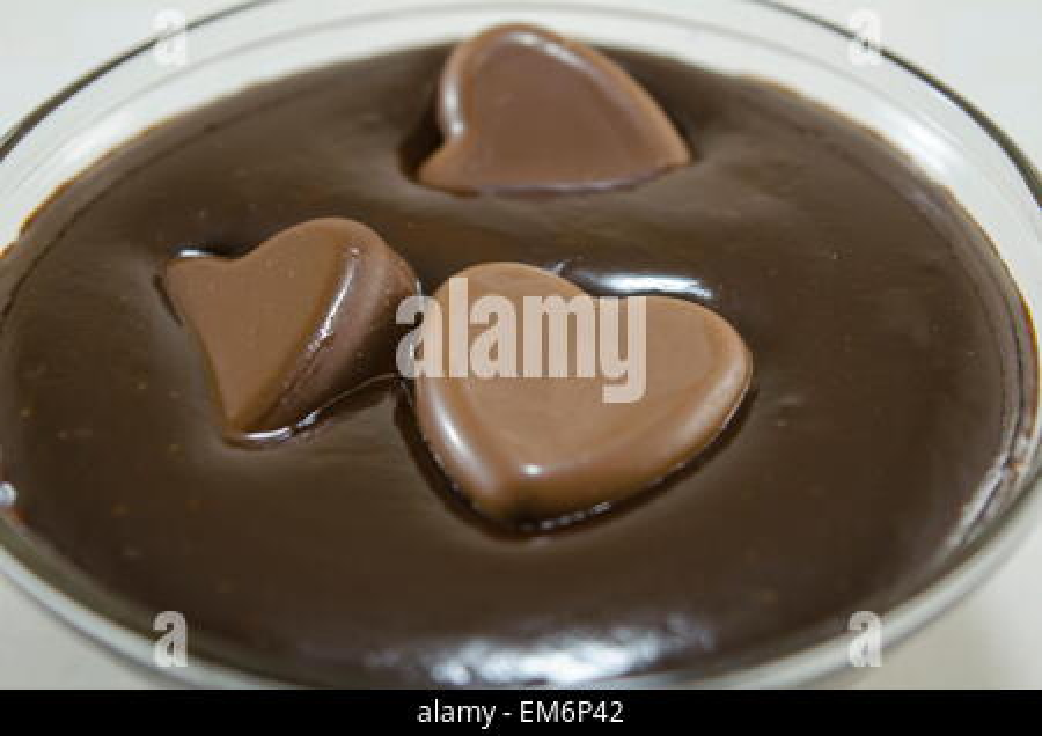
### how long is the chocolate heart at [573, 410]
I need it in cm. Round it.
3

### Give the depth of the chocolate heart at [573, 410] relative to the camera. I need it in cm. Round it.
17

